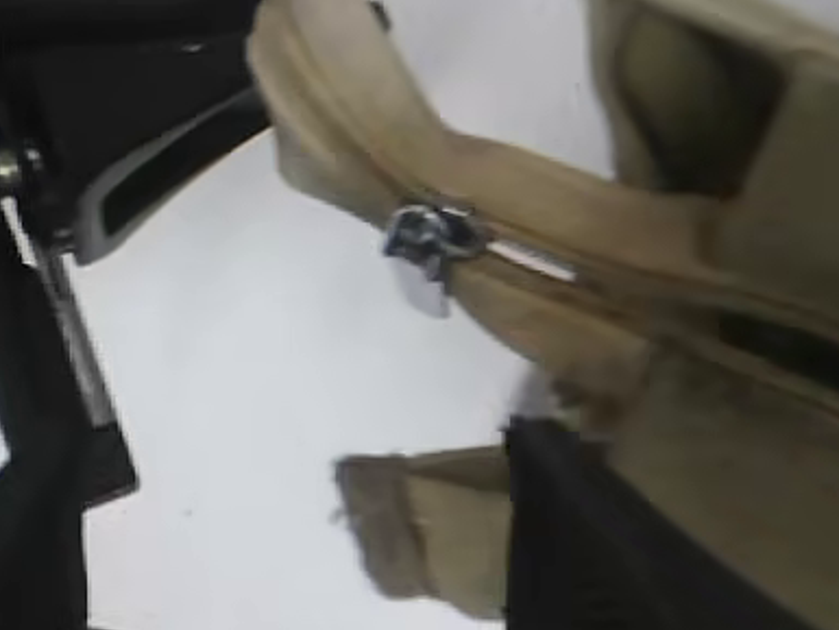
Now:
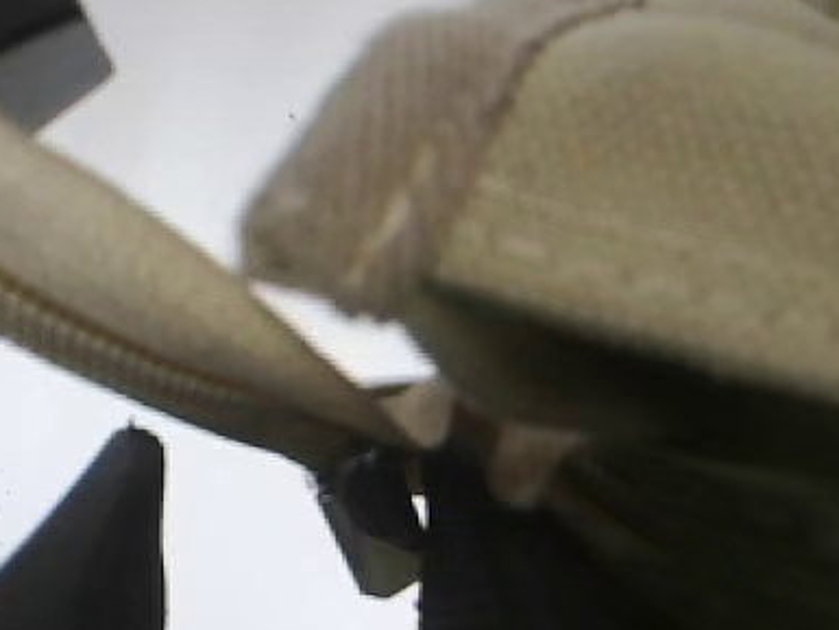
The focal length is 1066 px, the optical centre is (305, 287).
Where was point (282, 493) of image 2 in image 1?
[308, 487]
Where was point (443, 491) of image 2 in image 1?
on the gripper
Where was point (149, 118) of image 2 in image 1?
[270, 185]
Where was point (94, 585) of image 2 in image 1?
on the gripper
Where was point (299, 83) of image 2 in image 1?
hidden
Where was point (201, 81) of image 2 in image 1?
hidden
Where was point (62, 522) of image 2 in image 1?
on the gripper
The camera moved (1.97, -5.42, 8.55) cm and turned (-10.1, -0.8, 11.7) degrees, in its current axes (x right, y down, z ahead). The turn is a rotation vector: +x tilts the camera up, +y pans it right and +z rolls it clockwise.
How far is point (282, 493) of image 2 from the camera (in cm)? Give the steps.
Same point in image 1: (308, 487)
Lens distortion: small
With the camera's turn undone = (308, 487) rotated by (10.1, 0.8, -11.7) degrees = (344, 292)
Shift in y = 292 − 493 = -201 px
Pixels from centre = 292 − 287 = 5 px
Depth = (focal length × move down − pixels from centre × move ahead) ÷ shift = (1066 × (-5.42) − 5 × 8.55) ÷ (-201) = (-5777.72 − 42.75) ÷ (-201) = -5820.47 ÷ (-201) = 29.0 cm
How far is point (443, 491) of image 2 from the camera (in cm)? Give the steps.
Same point in image 1: it moves with the camera, so can't triangulate
Depth ≈ 10.3 cm
